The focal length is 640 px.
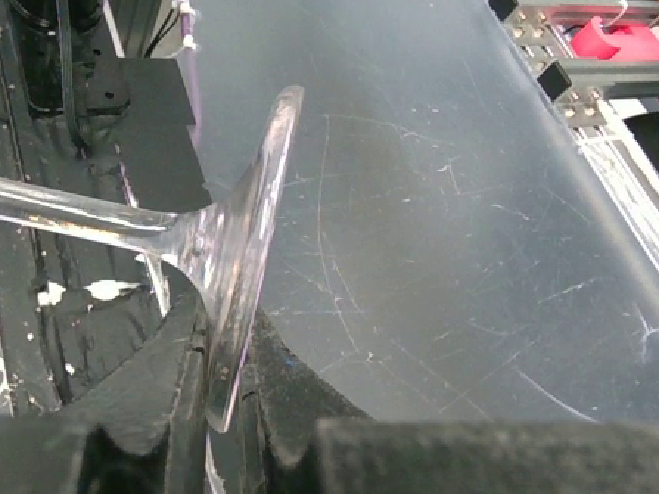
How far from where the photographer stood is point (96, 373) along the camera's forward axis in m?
0.34

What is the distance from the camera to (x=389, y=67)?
0.58 m

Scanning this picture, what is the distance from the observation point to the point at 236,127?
0.47m

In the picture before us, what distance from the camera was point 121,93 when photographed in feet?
1.41

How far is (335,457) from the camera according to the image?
33 mm

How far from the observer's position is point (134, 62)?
0.46 meters

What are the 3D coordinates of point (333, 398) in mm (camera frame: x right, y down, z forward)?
(0, 20, 86)

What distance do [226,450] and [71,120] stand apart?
8.92 inches

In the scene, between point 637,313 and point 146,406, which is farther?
point 637,313

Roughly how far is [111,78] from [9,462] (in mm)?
443

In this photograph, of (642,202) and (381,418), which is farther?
(642,202)

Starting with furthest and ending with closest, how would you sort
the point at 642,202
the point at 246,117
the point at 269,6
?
the point at 642,202
the point at 269,6
the point at 246,117

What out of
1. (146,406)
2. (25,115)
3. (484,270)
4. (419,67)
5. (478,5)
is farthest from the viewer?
(478,5)

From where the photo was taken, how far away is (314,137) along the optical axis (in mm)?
501

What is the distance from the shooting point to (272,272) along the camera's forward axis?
423 millimetres

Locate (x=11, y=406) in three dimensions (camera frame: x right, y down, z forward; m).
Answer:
(-0.165, 0.083, 0.313)

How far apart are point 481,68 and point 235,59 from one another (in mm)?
263

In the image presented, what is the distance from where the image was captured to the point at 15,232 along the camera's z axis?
35.9 centimetres

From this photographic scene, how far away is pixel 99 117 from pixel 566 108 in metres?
0.47

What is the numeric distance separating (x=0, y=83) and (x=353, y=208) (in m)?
0.27

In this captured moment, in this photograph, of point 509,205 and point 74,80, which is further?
point 509,205

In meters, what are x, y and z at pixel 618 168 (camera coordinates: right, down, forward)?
(0.276, -0.076, 0.661)

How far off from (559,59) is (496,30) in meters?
0.07
